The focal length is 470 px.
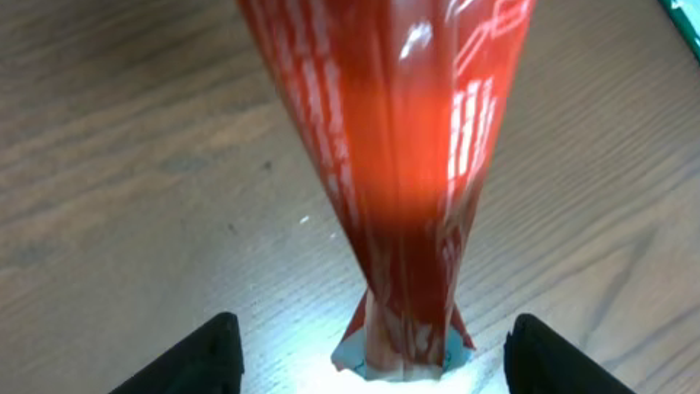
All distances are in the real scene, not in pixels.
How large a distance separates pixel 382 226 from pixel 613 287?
0.29 metres

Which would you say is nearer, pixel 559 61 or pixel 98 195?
pixel 98 195

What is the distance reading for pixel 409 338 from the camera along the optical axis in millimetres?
81

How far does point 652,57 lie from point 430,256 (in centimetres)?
31.4

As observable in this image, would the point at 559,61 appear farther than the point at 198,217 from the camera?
Yes

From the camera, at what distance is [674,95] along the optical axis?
0.989 feet

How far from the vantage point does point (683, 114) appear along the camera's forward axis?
30.3cm

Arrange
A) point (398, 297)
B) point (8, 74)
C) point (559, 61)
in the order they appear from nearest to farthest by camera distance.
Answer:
point (398, 297)
point (8, 74)
point (559, 61)

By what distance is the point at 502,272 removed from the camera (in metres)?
0.28

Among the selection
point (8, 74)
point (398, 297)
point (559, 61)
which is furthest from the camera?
point (559, 61)

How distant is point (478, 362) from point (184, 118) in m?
0.22

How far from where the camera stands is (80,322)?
0.24 m

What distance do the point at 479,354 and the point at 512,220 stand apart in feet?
0.27

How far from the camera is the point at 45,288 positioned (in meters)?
0.24

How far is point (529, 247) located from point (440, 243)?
9.42 inches

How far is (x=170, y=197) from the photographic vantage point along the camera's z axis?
0.816 feet

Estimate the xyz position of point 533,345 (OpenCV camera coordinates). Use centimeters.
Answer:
(3.1, 2.5, 8.0)

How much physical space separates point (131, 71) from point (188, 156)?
52 mm

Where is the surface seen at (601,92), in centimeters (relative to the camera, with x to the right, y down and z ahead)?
(16.1, -6.7, 29.2)

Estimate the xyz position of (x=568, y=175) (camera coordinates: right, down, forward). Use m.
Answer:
(0.137, -0.014, 0.289)

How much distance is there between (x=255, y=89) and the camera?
0.835 feet

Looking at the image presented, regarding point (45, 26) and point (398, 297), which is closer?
point (398, 297)

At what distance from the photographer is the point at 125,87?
0.24m
